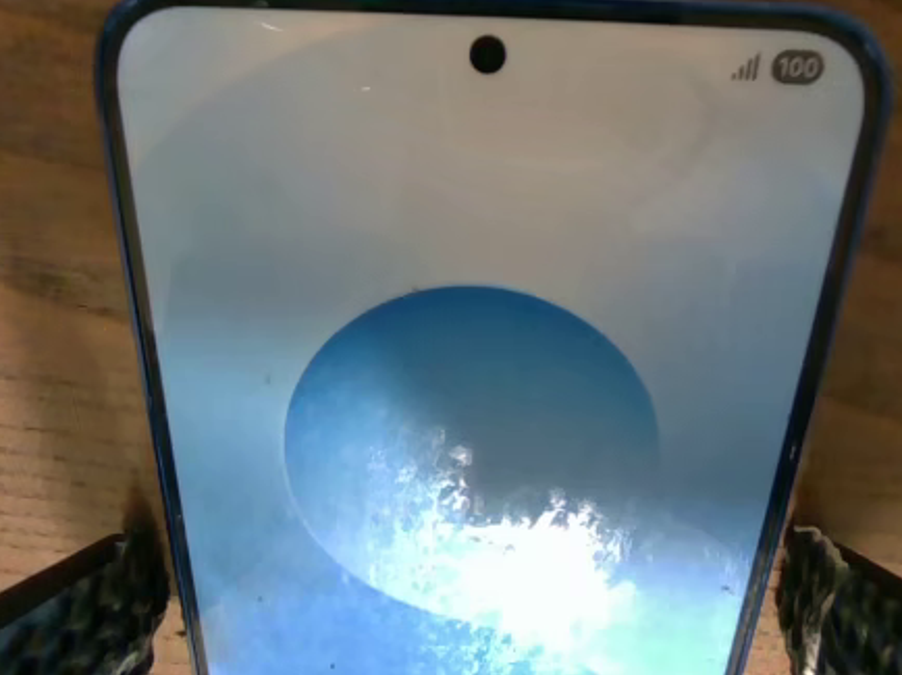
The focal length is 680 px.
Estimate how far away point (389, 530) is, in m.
0.08
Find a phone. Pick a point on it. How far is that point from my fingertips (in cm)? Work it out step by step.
Where the fingertips would meet: pixel (468, 577), depth ≈ 9.5 cm
Phone: pixel (491, 202), depth ≈ 6.8 cm
Ahead = object depth − fingertip depth = 6.8 − 9.5 = -2.7 cm
Right of the fingertips ≈ 0.3 cm
Down from the fingertips ≈ -4.8 cm
Total distance = √(ahead² + right² + down²) = √((-2.7)² + 0.3² + (-4.8)²) = 5.5 cm
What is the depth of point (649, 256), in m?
0.07
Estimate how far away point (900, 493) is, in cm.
8.8
